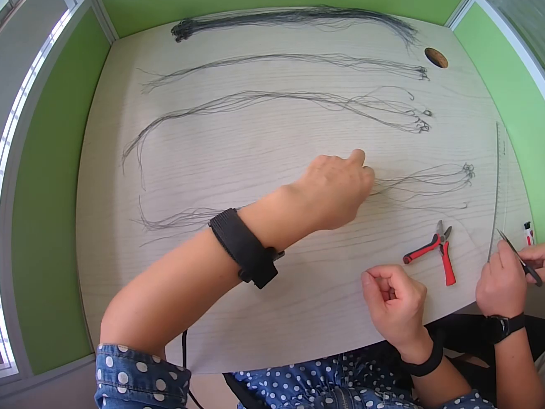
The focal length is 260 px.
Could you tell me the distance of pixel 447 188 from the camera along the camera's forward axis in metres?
0.318

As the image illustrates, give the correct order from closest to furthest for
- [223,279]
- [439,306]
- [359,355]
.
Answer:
1. [223,279]
2. [439,306]
3. [359,355]

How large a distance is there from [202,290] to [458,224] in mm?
354

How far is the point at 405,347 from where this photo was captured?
0.776ft

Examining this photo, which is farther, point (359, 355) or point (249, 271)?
point (359, 355)

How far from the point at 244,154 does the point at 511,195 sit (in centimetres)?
47.3

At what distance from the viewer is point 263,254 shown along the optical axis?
196 mm

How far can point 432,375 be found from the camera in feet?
0.746

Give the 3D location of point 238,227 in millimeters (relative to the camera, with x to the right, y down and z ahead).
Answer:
(-26, 17, 191)

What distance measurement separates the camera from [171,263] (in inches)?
7.10

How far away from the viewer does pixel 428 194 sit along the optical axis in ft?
1.040

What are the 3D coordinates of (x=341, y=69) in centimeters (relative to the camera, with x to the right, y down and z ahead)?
(10.4, -21.8, 36.0)

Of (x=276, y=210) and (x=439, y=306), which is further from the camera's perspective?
(x=439, y=306)

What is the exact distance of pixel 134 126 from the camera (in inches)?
13.22

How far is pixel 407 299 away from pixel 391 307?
2.2 cm

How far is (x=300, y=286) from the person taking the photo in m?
0.289

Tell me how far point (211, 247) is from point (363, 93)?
0.320 metres

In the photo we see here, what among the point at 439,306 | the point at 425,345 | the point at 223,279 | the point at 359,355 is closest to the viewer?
the point at 223,279

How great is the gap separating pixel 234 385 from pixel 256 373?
0.238 feet

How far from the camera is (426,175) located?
32.2cm

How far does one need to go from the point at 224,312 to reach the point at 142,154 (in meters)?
0.239

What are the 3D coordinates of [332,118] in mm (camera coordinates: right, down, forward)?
(81, -122, 339)
